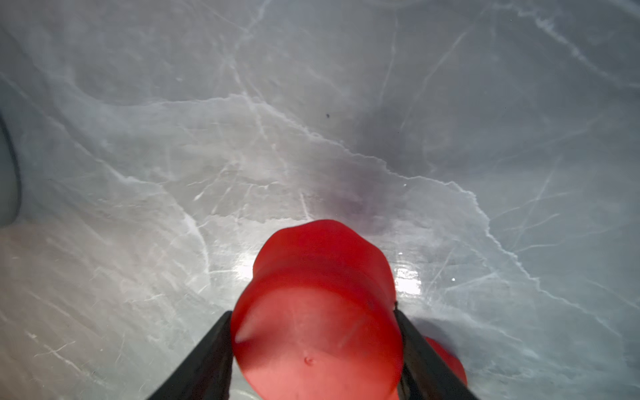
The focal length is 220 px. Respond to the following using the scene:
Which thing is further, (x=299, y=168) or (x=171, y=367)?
(x=171, y=367)

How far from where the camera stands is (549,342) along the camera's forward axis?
139 millimetres

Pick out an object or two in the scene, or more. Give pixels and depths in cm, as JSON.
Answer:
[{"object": "red lid", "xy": [316, 312], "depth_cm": 7.4}]

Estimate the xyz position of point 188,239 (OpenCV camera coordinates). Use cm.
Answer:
(-10.5, 3.5, 18.9)

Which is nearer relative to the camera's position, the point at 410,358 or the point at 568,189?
the point at 410,358

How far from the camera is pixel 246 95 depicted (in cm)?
14.0

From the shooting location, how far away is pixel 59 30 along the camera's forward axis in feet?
0.523

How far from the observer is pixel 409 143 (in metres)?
0.125

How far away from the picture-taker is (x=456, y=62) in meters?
0.109

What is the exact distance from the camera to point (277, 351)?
77mm

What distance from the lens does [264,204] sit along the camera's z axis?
6.31 inches

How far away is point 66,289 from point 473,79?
1.395ft

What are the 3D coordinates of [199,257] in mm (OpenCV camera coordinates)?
(-98, 50, 192)

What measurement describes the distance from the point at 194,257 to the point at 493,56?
0.234m

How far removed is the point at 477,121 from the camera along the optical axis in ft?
0.375

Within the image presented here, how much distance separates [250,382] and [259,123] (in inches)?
4.86

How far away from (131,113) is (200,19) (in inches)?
3.33

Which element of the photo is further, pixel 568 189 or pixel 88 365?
pixel 88 365
